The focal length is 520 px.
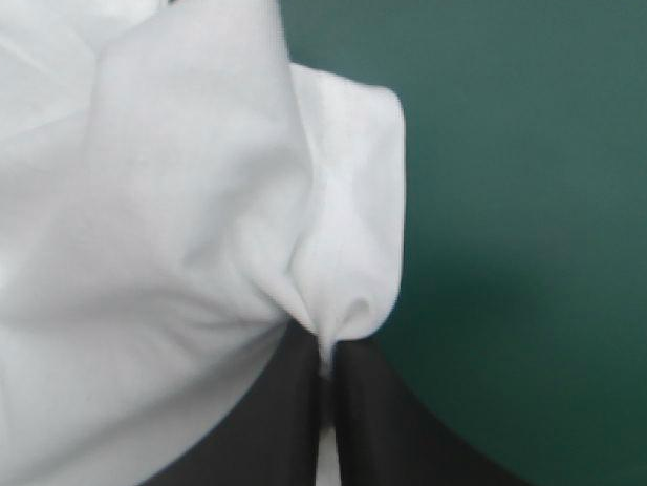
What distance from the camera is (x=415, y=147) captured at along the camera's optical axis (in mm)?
142

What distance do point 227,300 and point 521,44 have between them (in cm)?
10.1

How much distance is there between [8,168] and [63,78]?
0.087 feet

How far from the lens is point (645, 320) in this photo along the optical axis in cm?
14.7

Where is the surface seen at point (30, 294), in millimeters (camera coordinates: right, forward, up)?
(-76, 136, -13)

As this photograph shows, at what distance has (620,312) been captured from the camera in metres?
0.147

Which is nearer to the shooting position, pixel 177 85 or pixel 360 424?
pixel 360 424

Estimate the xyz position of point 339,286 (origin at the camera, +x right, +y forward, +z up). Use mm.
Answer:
(4, 122, -10)

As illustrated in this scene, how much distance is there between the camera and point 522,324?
15.0 cm

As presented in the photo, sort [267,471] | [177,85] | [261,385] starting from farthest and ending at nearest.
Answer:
1. [177,85]
2. [261,385]
3. [267,471]

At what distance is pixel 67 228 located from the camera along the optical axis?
0.131 m

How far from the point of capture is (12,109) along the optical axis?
132 millimetres

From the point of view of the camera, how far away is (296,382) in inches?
3.53

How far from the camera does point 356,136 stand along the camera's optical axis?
5.20 inches

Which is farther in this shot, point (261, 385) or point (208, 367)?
point (208, 367)

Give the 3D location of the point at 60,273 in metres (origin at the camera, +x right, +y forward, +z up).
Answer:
(-0.067, 0.133, -0.008)

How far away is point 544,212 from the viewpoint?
14.3 cm

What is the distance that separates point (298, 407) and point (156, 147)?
76 mm

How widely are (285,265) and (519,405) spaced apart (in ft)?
0.272

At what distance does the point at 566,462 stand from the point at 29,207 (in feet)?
0.543

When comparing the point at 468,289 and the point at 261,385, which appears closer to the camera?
the point at 261,385

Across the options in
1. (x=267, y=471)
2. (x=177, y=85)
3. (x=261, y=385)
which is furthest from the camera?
(x=177, y=85)
